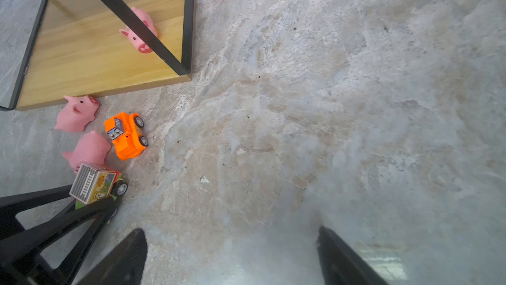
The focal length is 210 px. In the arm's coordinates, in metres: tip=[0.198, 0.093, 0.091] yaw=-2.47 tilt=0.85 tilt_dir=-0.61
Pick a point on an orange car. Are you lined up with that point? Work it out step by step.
Orange car: pixel (124, 125)
Where the gripper would land if it went straight down: (260, 221)
Error right in the image: about -0.133 m
Error up in the image: about 0.084 m
Image right, in the arm's axes = (cos(yaw), sin(yaw)) = (cos(-2.47), sin(-2.47)) = (-0.783, -0.622)
Image up, in the arm's axes = (-sin(yaw), cos(yaw)) = (0.622, -0.783)
Move = error right * image right + error up * image up = -0.133 * (-0.783, -0.622) + 0.084 * (0.622, -0.783) = (0.156, 0.017) m
Target = tip + move = (0.198, 0.093) + (0.156, 0.017) = (0.354, 0.110) m
Distance to move = sqrt(0.156^2 + 0.017^2) = 0.157 m
Lined up (within 0.02 m)? 0.157 >= 0.02, so no
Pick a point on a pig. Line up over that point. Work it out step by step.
Pig: pixel (93, 147)
Where the gripper would land if it went straight down: (260, 221)
Error right in the image: about -0.172 m
Error up in the image: about 0.066 m
Image right, in the arm's axes = (cos(yaw), sin(yaw)) = (cos(-2.47), sin(-2.47)) = (-0.783, -0.622)
Image up, in the arm's axes = (-sin(yaw), cos(yaw)) = (0.622, -0.783)
Move = error right * image right + error up * image up = -0.172 * (-0.783, -0.622) + 0.066 * (0.622, -0.783) = (0.176, 0.055) m
Target = tip + move = (0.198, 0.093) + (0.176, 0.055) = (0.374, 0.148) m
Distance to move = sqrt(0.176^2 + 0.055^2) = 0.184 m
Lined up before the move (within 0.02 m)? 0.184 >= 0.02, so no
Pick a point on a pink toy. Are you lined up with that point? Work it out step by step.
Pink toy: pixel (77, 114)
Where the gripper would land if it went straight down: (260, 221)
Error right in the image: about -0.205 m
Error up in the image: about 0.105 m
Image right, in the arm's axes = (cos(yaw), sin(yaw)) = (cos(-2.47), sin(-2.47)) = (-0.783, -0.622)
Image up, in the arm's axes = (-sin(yaw), cos(yaw)) = (0.622, -0.783)
Move = error right * image right + error up * image up = -0.205 * (-0.783, -0.622) + 0.105 * (0.622, -0.783) = (0.226, 0.045) m
Target = tip + move = (0.198, 0.093) + (0.226, 0.045) = (0.424, 0.138) m
Distance to move = sqrt(0.226^2 + 0.045^2) = 0.230 m
Lined up (within 0.02 m)? 0.230 >= 0.02, so no
